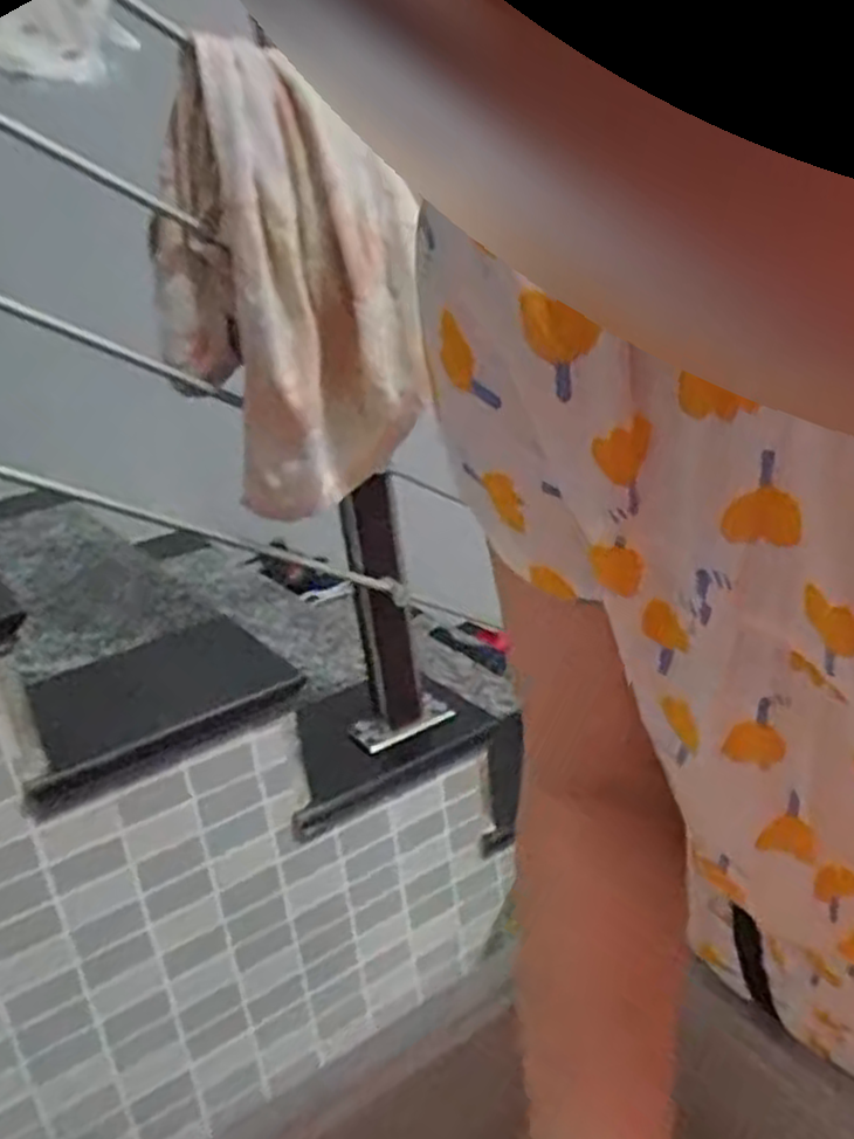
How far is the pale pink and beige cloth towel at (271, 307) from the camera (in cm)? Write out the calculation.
Edge pixels: (268, 48), (293, 522)
Real size ≈ 41.6 cm
Size in the image = √((293 − 268)² + (522 − 48)²) = 475 px
Focal length ≈ 890 px
Depth = focal length × real size / size in the image = 890 × 41.6 / 475 = 77.9 cm
